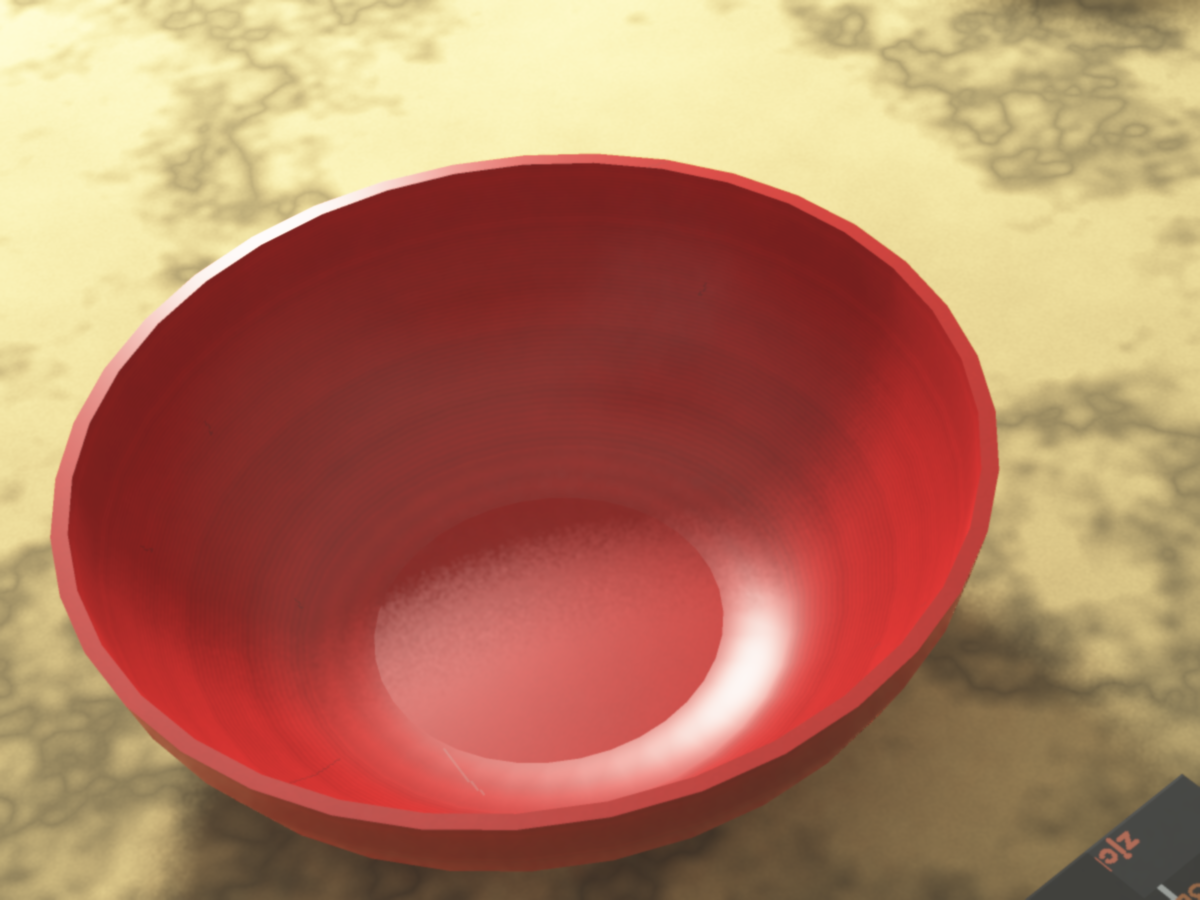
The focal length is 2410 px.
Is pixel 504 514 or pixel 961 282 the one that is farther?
pixel 961 282

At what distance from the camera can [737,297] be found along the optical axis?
1.553ft

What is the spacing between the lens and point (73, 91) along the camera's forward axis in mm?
595

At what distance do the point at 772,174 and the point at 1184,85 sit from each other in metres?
0.099

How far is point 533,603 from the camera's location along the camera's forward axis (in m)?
0.455

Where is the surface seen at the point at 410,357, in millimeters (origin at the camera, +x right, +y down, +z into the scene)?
(-38, -19, 483)

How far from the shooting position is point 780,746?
367 millimetres

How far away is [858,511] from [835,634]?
2.7 cm

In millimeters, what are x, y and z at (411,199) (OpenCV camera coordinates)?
(-37, -49, 475)

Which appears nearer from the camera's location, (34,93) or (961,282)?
(961,282)

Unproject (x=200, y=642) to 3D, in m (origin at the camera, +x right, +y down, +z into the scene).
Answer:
(-0.072, 0.035, 0.435)

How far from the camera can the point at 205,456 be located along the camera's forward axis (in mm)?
458

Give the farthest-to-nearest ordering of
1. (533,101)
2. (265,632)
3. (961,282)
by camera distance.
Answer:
(533,101) → (961,282) → (265,632)

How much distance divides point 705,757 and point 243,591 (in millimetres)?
94

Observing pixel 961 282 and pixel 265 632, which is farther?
pixel 961 282

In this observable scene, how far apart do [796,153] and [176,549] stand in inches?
7.29

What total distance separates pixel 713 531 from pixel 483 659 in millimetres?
52

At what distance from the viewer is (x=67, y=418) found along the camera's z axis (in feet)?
1.673

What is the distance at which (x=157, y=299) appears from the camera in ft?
1.756

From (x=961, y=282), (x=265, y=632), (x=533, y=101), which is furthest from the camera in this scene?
(x=533, y=101)

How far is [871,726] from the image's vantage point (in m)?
0.433

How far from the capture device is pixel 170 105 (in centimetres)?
58.7

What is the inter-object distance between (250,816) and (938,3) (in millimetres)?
278
